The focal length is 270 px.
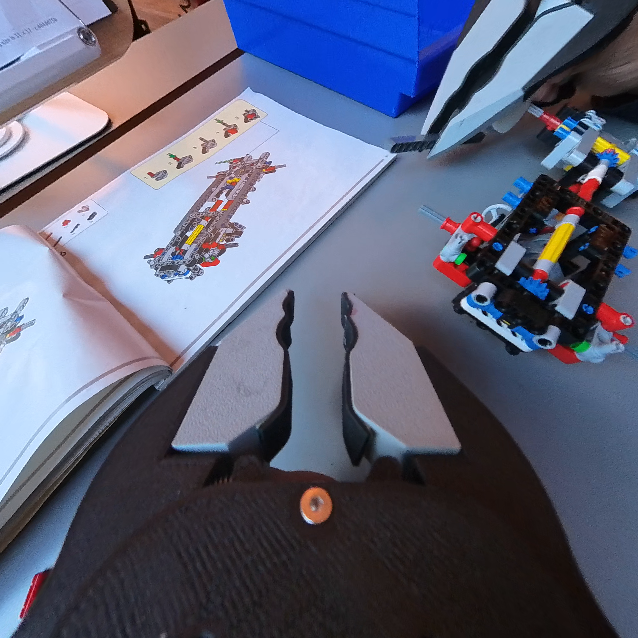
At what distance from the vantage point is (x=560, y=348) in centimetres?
13.4

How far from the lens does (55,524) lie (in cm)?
13.9

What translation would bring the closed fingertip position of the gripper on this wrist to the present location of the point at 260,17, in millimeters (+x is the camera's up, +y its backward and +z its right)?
(326, -150, -66)

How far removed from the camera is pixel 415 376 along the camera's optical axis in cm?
8.3

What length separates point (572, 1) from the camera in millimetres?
160

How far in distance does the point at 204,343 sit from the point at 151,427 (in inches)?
4.48

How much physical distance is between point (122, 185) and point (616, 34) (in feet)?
1.203

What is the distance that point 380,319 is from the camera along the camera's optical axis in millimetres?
109

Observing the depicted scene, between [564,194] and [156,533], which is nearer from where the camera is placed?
[156,533]

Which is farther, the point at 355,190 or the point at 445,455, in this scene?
the point at 355,190

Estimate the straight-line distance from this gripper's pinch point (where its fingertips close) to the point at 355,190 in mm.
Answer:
125

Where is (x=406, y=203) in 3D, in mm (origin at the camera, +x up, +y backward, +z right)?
(97, -225, 73)

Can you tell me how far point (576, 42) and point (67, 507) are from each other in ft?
1.274

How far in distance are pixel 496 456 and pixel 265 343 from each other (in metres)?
0.073

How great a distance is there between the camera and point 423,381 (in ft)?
0.265

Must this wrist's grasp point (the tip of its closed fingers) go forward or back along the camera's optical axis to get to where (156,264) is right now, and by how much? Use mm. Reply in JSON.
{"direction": "forward", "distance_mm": 53}

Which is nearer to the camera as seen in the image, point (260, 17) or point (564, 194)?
point (564, 194)

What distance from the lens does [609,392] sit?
0.501 ft

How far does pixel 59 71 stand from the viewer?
220 millimetres

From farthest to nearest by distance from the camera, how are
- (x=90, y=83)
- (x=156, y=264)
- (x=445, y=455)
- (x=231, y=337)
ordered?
(x=90, y=83), (x=156, y=264), (x=231, y=337), (x=445, y=455)

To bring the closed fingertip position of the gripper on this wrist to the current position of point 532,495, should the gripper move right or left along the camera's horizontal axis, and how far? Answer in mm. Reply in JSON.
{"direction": "right", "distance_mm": 44}

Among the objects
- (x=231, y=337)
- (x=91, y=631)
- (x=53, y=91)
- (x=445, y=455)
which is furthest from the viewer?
(x=53, y=91)

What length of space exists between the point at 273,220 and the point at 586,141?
214 millimetres

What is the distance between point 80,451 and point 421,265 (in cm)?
23.6

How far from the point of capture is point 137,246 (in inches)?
8.39

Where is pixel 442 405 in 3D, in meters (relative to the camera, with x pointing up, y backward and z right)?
(-0.024, -0.074, 0.034)

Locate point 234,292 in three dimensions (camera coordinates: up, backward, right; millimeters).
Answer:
(19, -191, -61)
